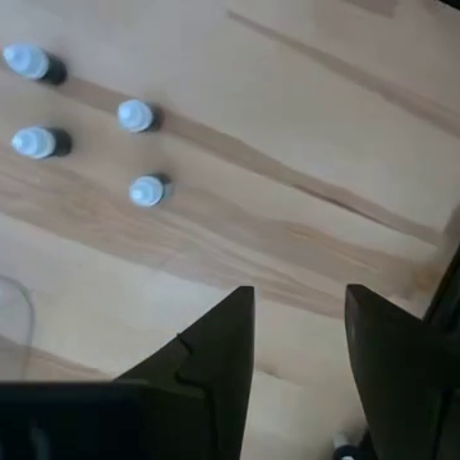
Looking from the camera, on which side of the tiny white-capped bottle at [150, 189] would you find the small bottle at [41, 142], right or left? left
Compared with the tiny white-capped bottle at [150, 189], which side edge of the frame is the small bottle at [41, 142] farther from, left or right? right
